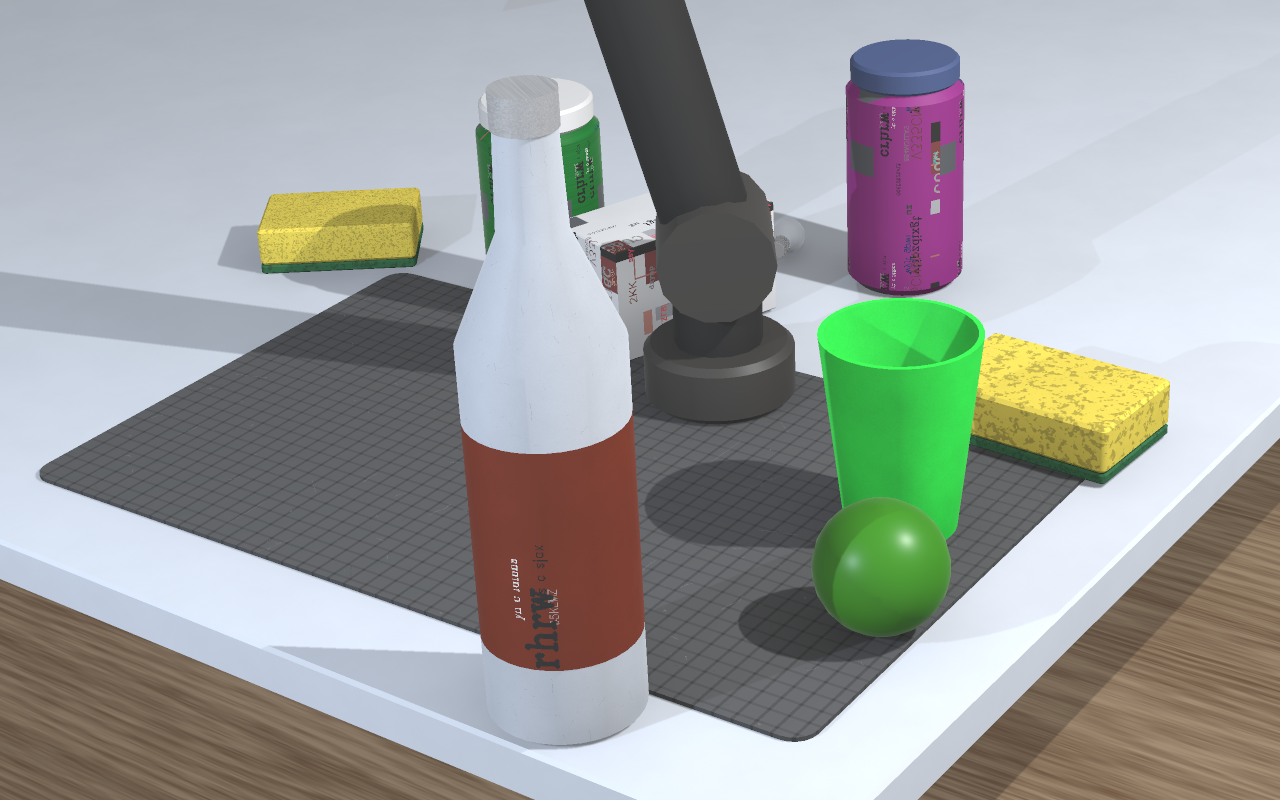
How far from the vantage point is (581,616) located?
105.8 cm

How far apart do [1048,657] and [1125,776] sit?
0.961 meters

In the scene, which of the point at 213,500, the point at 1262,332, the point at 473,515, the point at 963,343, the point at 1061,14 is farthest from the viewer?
the point at 1061,14

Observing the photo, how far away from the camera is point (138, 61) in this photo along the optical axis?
200.5 centimetres

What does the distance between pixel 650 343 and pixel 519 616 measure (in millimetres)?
349

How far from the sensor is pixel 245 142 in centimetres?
181.7

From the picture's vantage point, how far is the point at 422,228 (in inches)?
64.47

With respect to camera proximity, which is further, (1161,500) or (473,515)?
(1161,500)

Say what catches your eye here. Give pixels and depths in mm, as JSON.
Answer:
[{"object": "ball", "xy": [881, 567], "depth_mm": 1114}, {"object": "bottle", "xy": [549, 452], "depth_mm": 1019}]

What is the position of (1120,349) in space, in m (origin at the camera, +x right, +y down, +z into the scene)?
(0.286, -0.030, 1.426)

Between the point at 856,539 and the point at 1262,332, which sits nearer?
the point at 856,539

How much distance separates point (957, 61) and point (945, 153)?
0.184 ft

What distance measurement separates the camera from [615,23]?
50.05 inches

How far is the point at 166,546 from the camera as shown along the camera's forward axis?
4.172 feet

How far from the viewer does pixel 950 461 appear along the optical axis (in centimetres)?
120.5

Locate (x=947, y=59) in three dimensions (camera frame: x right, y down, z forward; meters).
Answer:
(0.188, -0.208, 1.460)

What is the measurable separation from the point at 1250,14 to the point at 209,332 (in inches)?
37.05

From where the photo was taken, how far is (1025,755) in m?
2.116
